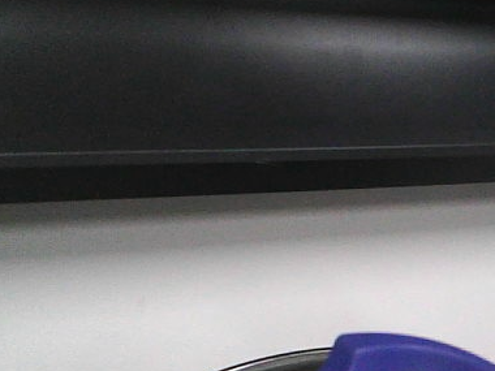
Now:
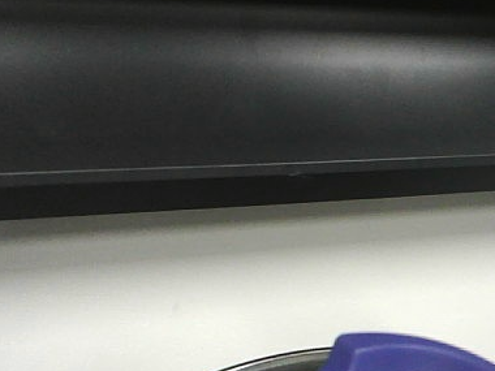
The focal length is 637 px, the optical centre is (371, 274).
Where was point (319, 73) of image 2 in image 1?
[287, 56]
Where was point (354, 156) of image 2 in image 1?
[324, 144]
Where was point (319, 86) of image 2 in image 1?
[287, 69]
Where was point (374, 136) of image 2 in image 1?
[345, 122]
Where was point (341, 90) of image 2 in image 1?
[310, 74]
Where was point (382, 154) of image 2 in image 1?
[353, 142]
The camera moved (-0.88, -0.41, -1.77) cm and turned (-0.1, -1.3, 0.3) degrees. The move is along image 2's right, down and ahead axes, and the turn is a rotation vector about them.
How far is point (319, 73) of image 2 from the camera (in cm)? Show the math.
In image 1: (287, 56)
Lens distortion: small
Corrected for the turn = (287, 56) rotated by (0.1, 1.3, -0.3) degrees = (300, 56)
Parallax in x = 300 - 319 = -19 px
Pixels from centre = 300 - 371 = -71 px
Depth = (focal length · move right - pixels from centre · move ahead) / parallax = (637 · (-0.88) - (-71) · (-1.77)) / (-19) = (-560.56 - 125.67) / (-19) = -686.23 / (-19) = 36.1 cm
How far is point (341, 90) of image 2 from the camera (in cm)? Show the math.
In image 1: (310, 74)
Lens distortion: small
Corrected for the turn = (310, 74) rotated by (0.1, 1.3, -0.3) degrees = (323, 73)
Parallax in x = 323 - 341 = -18 px
Pixels from centre = 323 - 371 = -48 px
Depth = (focal length · move right - pixels from centre · move ahead) / parallax = (637 · (-0.88) - (-48) · (-1.77)) / (-18) = (-560.56 - 84.96) / (-18) = -645.52 / (-18) = 35.9 cm
